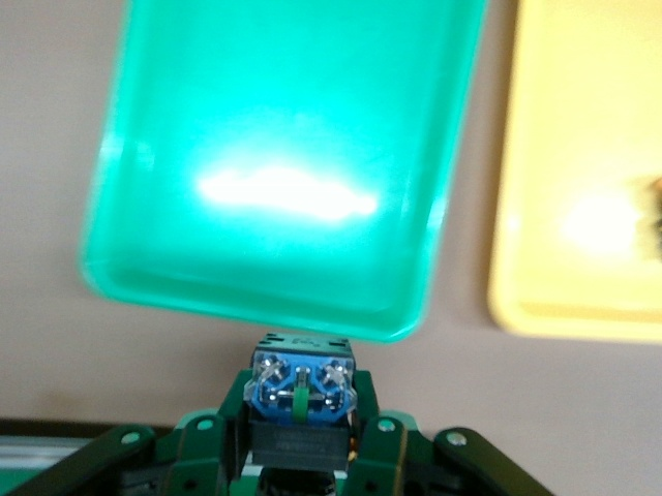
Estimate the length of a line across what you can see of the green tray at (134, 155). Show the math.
True size ≈ 25.1 cm
Opposite edges: (108, 112), (451, 180)
Size in pixels = √((451 - 108)² + (180 - 112)²) = 350 px
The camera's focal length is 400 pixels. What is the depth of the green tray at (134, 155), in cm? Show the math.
Depth = focal length × true size / size in pixels = 400 × 25.1 / 350 = 28.7 cm
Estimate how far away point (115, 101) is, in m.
0.27
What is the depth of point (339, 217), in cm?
32.4
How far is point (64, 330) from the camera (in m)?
0.30
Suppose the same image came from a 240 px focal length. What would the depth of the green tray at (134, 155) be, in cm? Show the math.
Depth = focal length × true size / size in pixels = 240 × 25.1 / 350 = 17.2 cm
